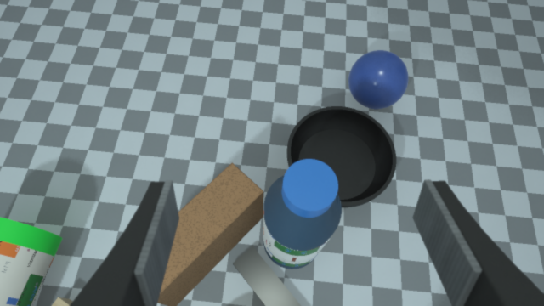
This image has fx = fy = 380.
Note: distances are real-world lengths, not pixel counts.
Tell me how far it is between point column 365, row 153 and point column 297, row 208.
17.9 cm
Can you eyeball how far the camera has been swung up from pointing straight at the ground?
25 deg
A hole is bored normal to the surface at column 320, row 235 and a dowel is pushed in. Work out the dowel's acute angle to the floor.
24 deg
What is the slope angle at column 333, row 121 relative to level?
60 deg
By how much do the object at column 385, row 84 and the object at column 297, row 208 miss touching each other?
12.0 cm
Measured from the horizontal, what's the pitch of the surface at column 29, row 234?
50 deg
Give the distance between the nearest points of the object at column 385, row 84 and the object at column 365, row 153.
1.4 cm
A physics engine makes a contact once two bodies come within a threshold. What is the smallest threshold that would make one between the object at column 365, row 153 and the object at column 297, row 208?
0.9 cm
